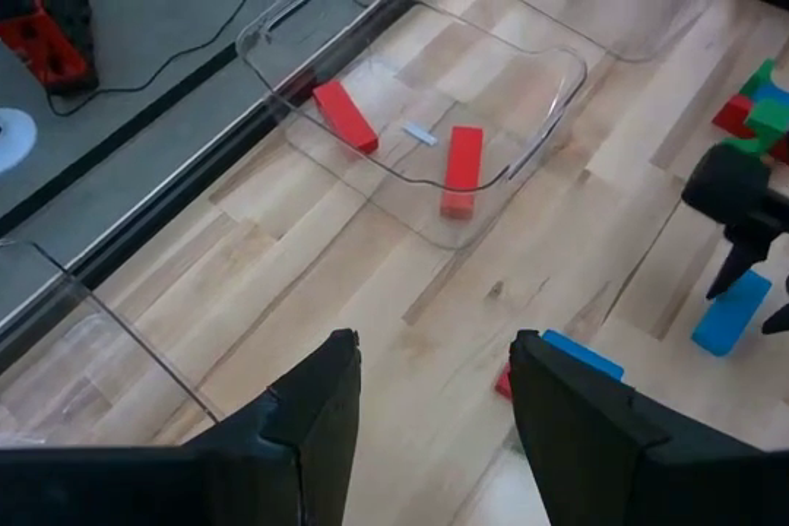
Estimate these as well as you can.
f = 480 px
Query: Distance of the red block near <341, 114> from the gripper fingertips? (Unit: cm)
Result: 39.3 centimeters.
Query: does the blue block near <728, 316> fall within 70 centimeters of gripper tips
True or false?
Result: True.
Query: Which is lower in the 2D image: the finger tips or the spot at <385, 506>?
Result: The spot at <385, 506>.
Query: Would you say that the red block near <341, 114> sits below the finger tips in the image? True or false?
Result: False.
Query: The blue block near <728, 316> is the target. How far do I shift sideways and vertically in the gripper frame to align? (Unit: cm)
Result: Right by 24.7 centimeters and down by 10.3 centimeters.
